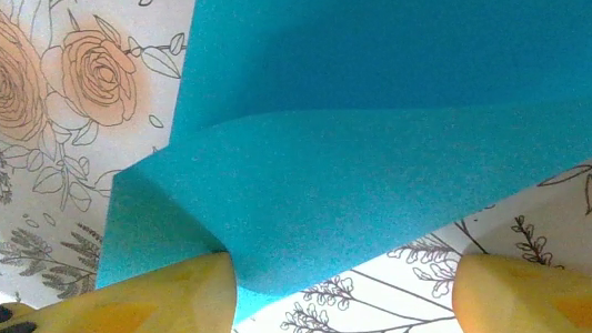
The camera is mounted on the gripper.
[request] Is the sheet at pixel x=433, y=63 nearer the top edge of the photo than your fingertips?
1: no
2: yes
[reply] 2
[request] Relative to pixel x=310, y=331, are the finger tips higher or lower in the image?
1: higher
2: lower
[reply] 1
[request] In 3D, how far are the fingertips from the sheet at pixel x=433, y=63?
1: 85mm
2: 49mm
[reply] 2
